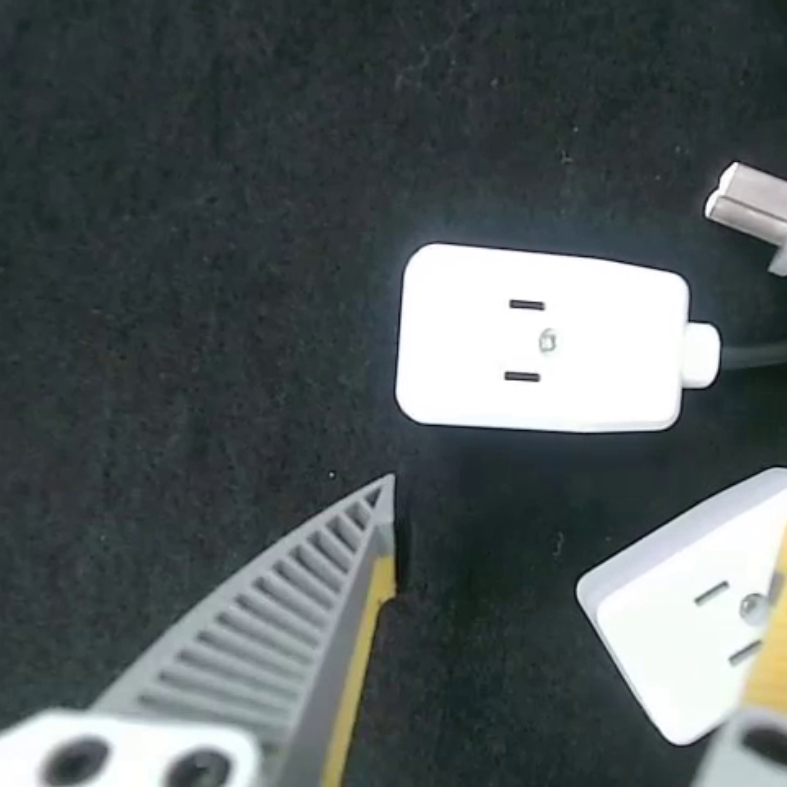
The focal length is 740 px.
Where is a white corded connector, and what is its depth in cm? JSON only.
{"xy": [518, 340], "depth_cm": 12.3}
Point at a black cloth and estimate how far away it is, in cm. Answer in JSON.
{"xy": [191, 189], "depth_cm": 14.1}
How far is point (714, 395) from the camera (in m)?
0.145
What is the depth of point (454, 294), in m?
0.121
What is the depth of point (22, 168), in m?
0.141
